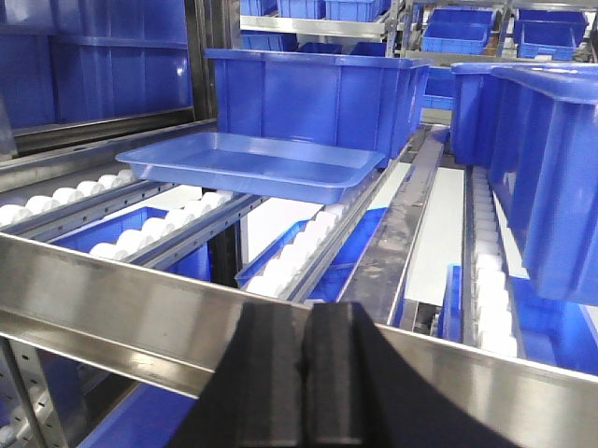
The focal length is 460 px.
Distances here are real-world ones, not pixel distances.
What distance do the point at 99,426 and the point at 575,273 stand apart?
2.247ft

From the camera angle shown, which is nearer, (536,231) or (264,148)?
(536,231)

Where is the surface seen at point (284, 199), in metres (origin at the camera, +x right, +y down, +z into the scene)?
(-0.017, -0.012, 0.550)

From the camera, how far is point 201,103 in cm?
101.1

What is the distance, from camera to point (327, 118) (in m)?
0.761

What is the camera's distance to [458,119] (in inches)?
31.67

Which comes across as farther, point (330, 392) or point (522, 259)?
point (522, 259)

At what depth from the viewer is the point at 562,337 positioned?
1.066 meters

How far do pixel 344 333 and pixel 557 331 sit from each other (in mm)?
1199

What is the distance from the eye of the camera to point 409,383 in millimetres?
80

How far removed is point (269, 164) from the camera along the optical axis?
744mm

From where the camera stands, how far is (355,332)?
9.9 cm

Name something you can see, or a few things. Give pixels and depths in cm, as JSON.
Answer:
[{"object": "deep blue bin", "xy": [312, 92], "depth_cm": 75.6}, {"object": "blue tray", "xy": [250, 164], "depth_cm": 74.2}]

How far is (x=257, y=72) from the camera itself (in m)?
0.776

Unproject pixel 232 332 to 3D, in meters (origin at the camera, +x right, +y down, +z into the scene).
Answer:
(-0.045, 0.085, 0.317)

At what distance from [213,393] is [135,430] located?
77.3 centimetres

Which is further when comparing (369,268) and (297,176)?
(297,176)

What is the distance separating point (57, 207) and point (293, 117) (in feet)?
1.328
